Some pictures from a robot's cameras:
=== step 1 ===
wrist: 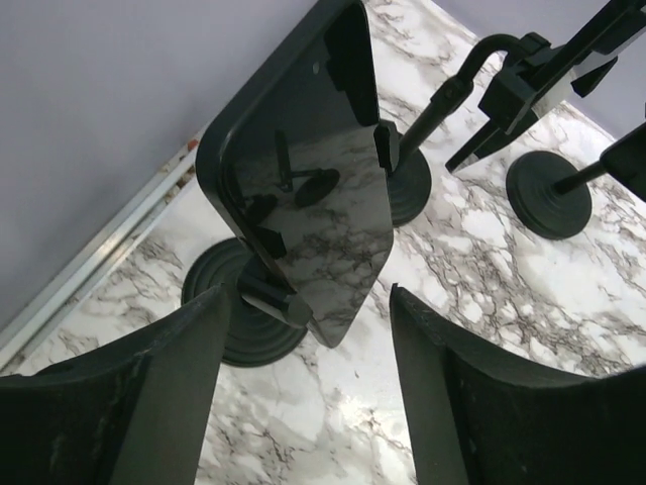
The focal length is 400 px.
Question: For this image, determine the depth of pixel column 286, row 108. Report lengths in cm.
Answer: 9.5 cm

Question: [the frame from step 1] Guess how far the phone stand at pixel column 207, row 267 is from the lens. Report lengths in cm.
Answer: 33.2 cm

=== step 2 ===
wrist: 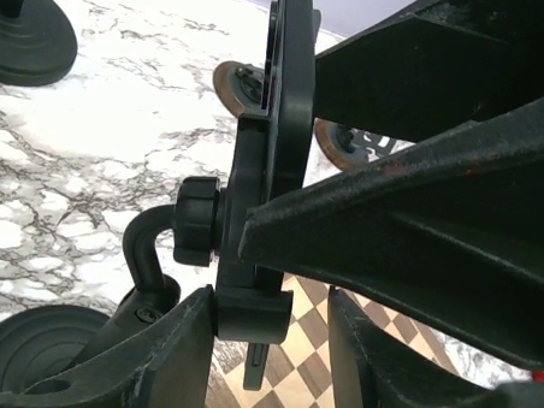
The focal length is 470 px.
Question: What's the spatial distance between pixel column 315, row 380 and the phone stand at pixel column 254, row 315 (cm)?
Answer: 27.6 cm

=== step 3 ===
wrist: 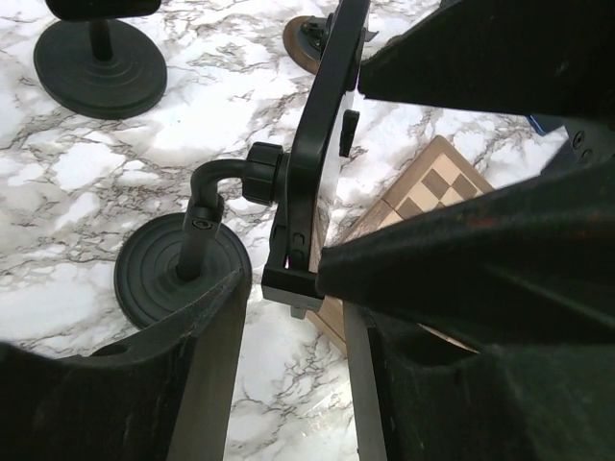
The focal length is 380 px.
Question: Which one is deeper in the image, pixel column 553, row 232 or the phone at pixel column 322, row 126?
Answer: the phone at pixel column 322, row 126

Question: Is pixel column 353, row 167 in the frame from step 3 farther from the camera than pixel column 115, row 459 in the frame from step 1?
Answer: yes

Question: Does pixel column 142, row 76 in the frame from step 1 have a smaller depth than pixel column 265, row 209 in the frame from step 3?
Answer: yes

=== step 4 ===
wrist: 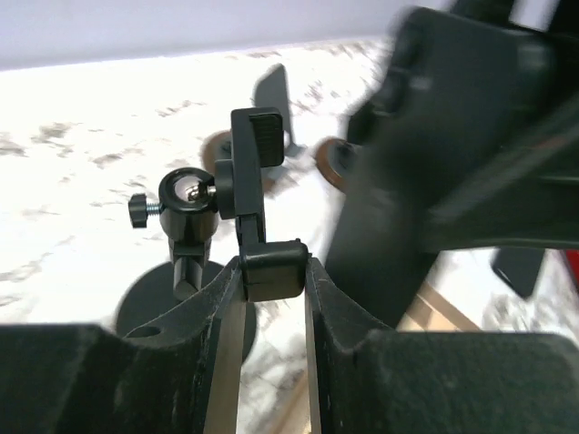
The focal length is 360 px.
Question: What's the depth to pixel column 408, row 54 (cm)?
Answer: 13.0 cm

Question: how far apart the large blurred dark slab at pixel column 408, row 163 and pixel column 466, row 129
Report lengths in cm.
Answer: 2.9 cm

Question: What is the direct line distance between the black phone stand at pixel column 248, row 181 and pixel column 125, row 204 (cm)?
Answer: 23.4 cm

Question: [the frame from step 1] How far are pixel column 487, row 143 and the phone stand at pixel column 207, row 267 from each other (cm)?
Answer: 23.3 cm

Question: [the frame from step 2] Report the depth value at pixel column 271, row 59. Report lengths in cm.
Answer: 13.7 cm

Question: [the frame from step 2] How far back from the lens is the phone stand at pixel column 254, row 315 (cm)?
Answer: 13.5 cm

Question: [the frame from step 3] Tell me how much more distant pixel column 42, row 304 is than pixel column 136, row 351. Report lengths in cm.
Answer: 20.8 cm

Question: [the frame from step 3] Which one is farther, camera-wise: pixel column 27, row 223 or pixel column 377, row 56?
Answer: pixel column 27, row 223

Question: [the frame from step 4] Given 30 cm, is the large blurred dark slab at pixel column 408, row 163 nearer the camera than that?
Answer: yes

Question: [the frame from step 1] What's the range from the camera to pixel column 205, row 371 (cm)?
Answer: 12.1 cm

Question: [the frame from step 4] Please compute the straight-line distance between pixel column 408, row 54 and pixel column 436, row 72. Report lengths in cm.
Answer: 1.7 cm

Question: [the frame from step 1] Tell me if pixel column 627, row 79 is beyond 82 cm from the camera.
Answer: no

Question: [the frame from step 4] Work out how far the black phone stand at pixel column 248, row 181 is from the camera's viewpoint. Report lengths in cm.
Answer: 15.0 cm

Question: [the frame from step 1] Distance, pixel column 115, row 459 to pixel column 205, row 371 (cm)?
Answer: 5.1 cm

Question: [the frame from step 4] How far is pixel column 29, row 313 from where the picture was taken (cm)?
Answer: 26.4 cm

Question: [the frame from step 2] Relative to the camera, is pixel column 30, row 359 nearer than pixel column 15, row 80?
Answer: yes

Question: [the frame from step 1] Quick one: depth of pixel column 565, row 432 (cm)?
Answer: 4.7 cm

